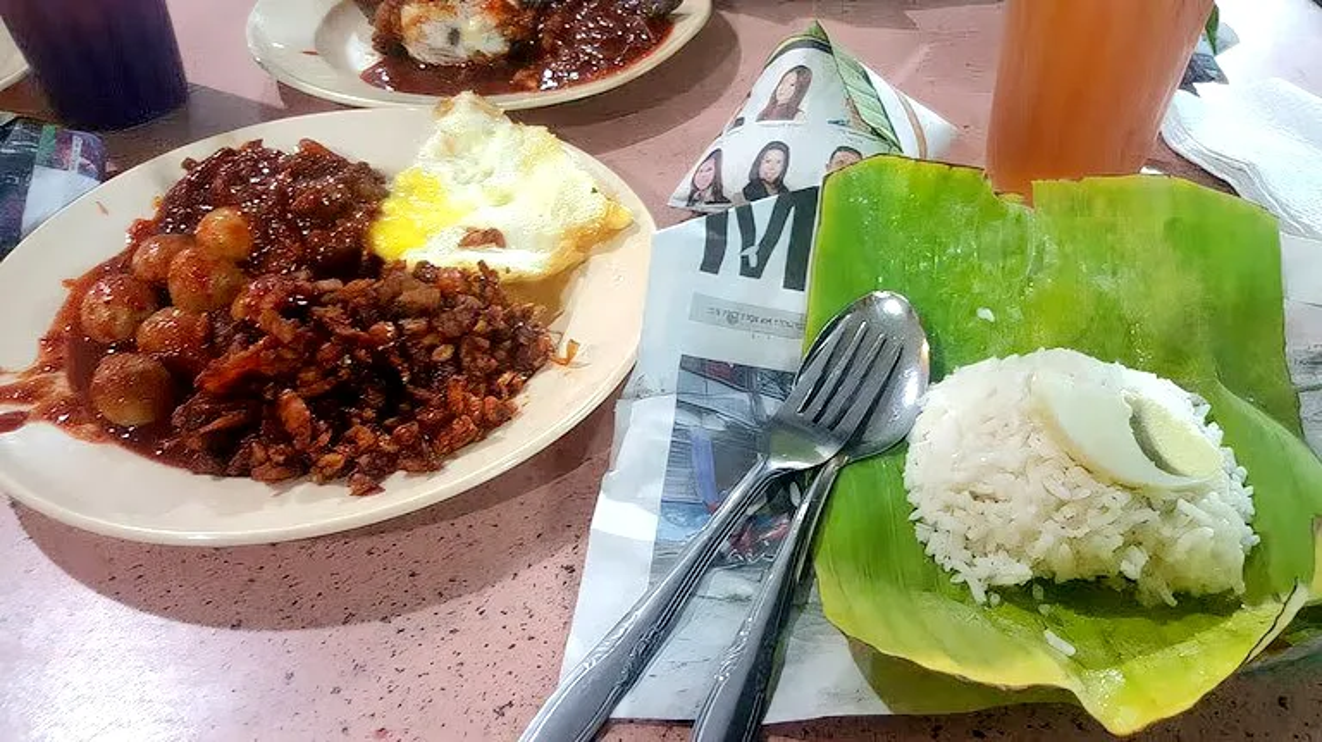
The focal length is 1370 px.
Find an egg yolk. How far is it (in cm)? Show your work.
Pixel: (412, 214)
Edge pixels: (372, 250), (443, 186)
Size in the image = √((443 - 372)² + (250 - 186)²) = 96 px
Real size ≈ 3.7 cm
Depth = focal length × real size / size in the image = 1370 × 3.7 / 96 = 52.8 cm
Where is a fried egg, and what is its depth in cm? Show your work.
Pixel: (493, 200)
Edge pixels: (389, 193), (630, 214)
Size in the image = √((630 - 389)² + (214 - 193)²) = 242 px
Real size ≈ 9.4 cm
Depth = focal length × real size / size in the image = 1370 × 9.4 / 242 = 53.2 cm
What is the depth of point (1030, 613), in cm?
38.1
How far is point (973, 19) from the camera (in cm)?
68.8
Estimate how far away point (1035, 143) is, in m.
0.528
